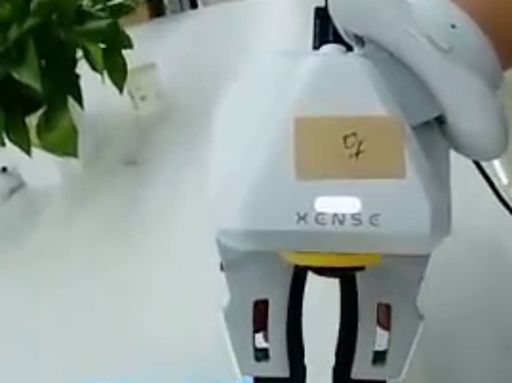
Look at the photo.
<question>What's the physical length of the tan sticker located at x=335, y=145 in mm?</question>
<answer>25</answer>
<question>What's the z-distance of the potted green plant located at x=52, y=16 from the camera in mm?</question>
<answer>376</answer>
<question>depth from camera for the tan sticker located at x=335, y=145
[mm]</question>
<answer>92</answer>
